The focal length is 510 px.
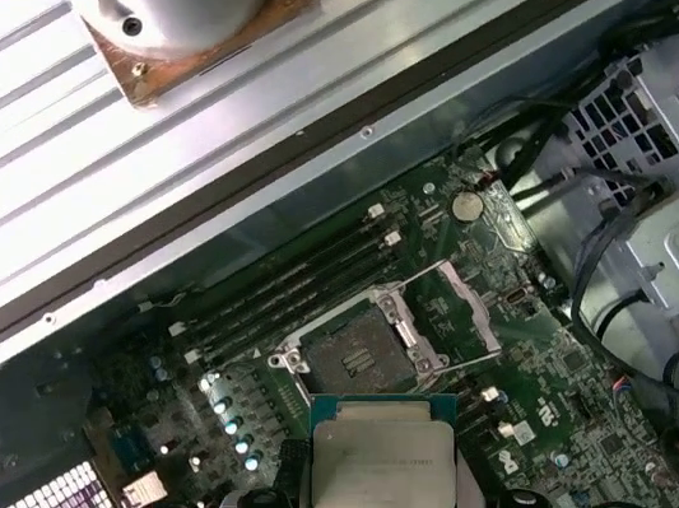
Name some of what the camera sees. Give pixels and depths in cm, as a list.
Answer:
- cpu cover (459,311): 33.0 cm

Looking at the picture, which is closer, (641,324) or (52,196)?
(641,324)

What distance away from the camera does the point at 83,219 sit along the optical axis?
14.39 inches

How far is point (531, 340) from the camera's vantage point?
0.327m

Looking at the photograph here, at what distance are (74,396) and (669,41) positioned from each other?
36.6 cm

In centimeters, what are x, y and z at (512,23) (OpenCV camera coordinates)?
(6.5, -8.7, 18.9)

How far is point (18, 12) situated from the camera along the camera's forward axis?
0.380 metres

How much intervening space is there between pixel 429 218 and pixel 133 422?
0.237m

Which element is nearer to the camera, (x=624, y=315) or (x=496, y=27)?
(x=496, y=27)

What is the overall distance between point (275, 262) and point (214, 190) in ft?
0.490

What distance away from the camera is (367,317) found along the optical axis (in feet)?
1.076

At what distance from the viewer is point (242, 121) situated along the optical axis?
36.7cm

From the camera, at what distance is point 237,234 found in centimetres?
25.7

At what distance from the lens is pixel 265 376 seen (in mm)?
331

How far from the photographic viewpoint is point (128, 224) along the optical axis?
1.198 feet

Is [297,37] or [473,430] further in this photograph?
[297,37]

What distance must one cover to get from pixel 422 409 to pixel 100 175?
1.009ft

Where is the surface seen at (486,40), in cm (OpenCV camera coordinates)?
(5.5, -8.1, 18.9)
